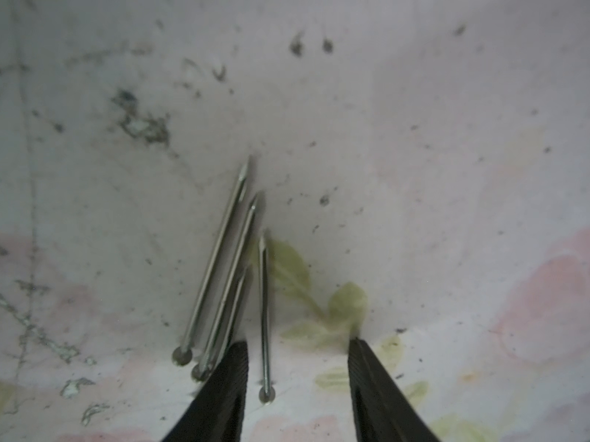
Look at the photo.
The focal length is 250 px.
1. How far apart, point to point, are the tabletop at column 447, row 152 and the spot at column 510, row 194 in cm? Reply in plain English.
Estimated: 2.5 centimetres.
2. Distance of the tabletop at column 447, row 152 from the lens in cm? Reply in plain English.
6.4 centimetres, roughly.
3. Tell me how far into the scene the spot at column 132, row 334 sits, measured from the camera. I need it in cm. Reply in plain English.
Looks like 9.1 centimetres.
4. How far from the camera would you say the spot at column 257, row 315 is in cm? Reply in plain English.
Roughly 8.9 centimetres.
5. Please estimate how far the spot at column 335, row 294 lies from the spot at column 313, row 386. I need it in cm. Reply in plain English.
5.1 centimetres
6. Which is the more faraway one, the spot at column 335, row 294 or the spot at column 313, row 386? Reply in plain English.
The farther one is the spot at column 313, row 386.
